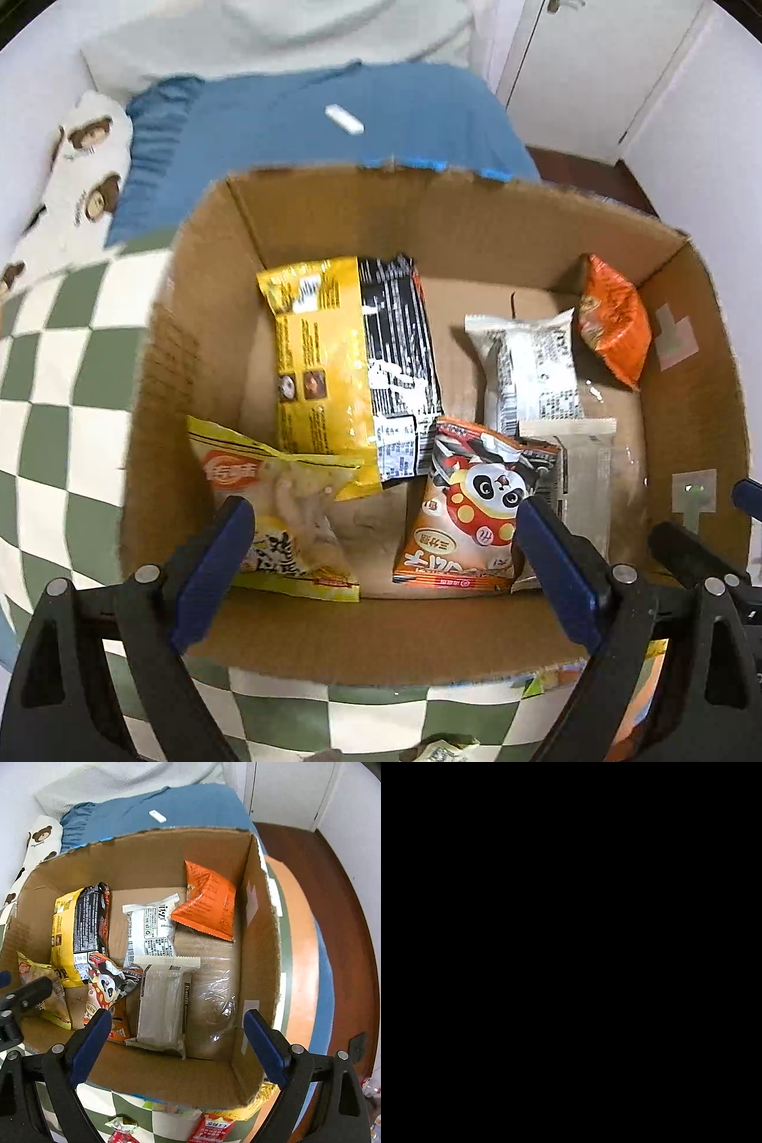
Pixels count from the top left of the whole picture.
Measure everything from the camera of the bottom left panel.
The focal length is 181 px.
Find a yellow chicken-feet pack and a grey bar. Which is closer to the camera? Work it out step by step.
Yellow chicken-feet pack: at (58, 1002), depth ≈ 23.1 cm
Grey bar: at (164, 1005), depth ≈ 19.6 cm
Compare the depths: 19.6 < 23.1
Closer: grey bar
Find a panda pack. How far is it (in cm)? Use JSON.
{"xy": [104, 991], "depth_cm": 21.0}
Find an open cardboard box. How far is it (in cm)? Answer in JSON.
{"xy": [260, 967], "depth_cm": 15.0}
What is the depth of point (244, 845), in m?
0.16
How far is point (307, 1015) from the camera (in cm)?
17.8
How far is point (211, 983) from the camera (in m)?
0.22
